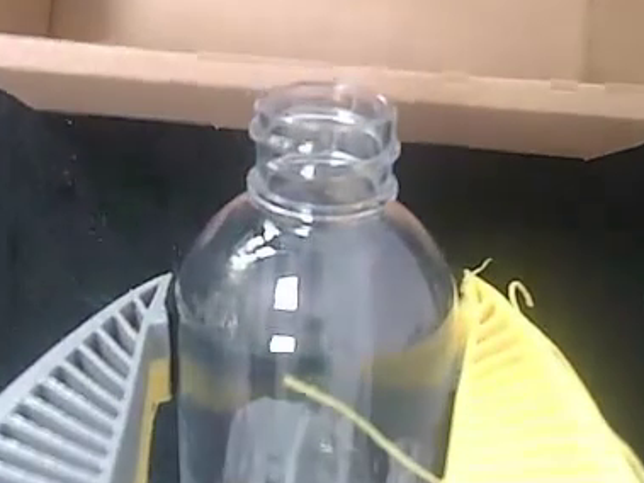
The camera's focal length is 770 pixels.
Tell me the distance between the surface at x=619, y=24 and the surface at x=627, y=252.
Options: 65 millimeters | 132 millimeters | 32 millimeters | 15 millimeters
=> 65 millimeters
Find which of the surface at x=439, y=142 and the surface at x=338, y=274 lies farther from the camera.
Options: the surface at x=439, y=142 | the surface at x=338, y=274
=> the surface at x=439, y=142
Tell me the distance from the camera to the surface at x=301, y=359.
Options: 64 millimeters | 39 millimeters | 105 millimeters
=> 105 millimeters
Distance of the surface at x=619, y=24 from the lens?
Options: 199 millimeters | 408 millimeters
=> 199 millimeters
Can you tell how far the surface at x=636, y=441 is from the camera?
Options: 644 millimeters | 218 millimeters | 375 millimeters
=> 218 millimeters
